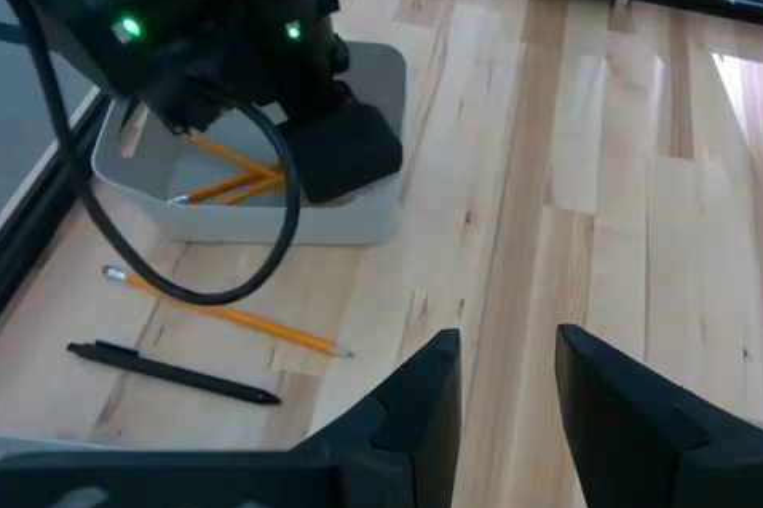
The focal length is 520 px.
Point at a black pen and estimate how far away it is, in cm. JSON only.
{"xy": [104, 352], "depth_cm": 33.8}
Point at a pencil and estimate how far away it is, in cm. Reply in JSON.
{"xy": [241, 318], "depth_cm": 35.9}
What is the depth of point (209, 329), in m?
0.357
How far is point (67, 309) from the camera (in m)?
0.354
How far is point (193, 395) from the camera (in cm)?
33.5
